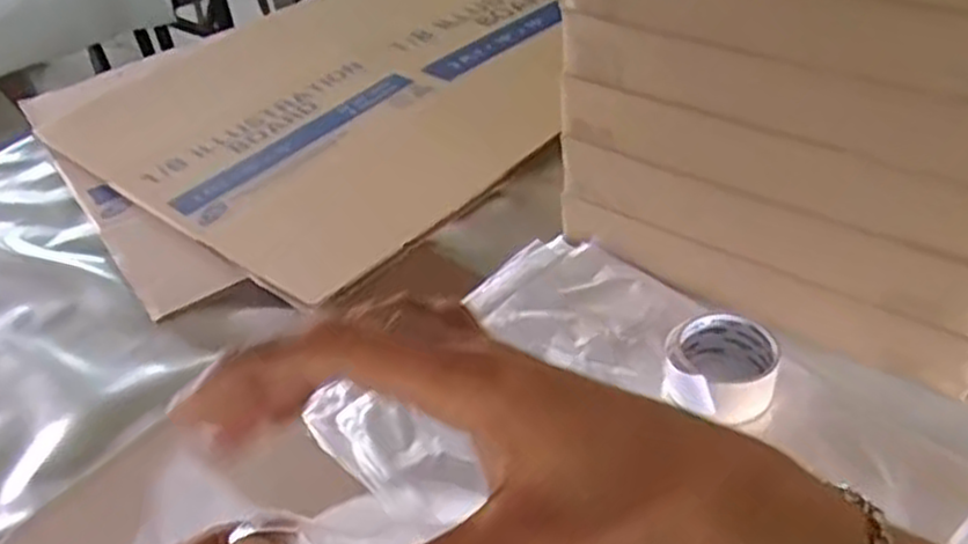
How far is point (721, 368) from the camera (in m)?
0.676
